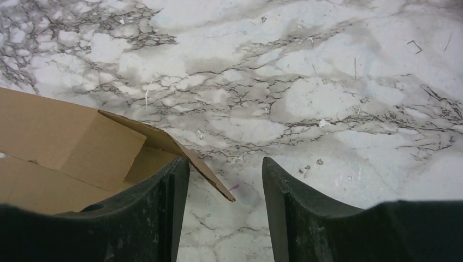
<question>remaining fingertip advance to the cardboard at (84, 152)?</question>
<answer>0.010 m</answer>
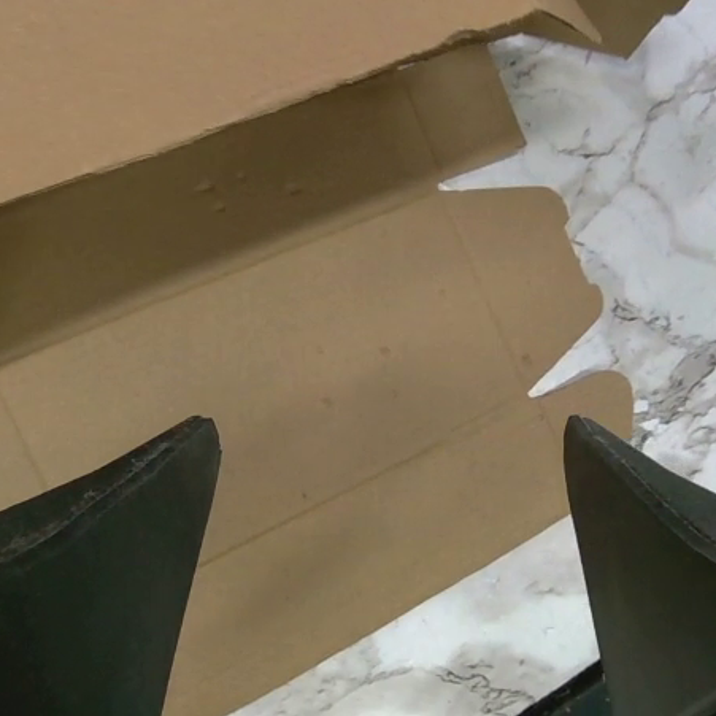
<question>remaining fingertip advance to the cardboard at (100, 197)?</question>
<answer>0.110 m</answer>
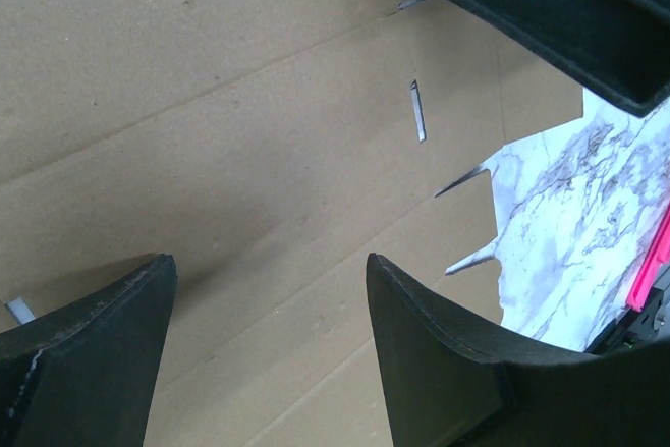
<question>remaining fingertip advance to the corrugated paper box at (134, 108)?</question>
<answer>0.029 m</answer>
